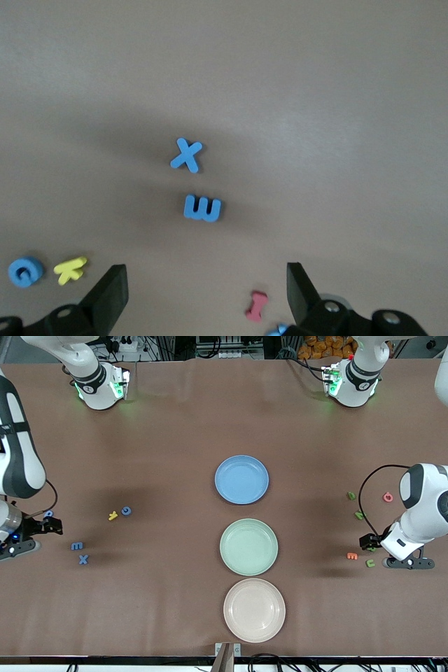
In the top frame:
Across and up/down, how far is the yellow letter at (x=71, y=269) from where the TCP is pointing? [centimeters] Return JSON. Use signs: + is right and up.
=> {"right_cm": -15.6, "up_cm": -6.4}
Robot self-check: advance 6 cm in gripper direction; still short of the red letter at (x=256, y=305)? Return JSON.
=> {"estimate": true}
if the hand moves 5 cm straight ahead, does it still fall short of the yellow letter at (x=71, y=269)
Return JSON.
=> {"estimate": true}
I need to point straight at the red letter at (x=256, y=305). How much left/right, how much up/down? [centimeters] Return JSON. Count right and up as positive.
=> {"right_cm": 4.7, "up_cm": -10.4}
